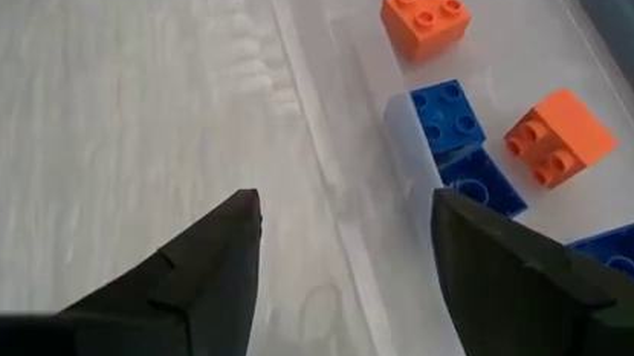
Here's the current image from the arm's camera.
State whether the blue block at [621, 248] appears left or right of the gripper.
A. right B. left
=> A.
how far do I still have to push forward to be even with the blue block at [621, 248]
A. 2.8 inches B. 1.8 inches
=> A.
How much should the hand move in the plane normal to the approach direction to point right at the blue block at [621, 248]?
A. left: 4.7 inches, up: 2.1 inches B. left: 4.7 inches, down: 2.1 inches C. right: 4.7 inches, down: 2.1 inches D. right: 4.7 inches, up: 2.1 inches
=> C.
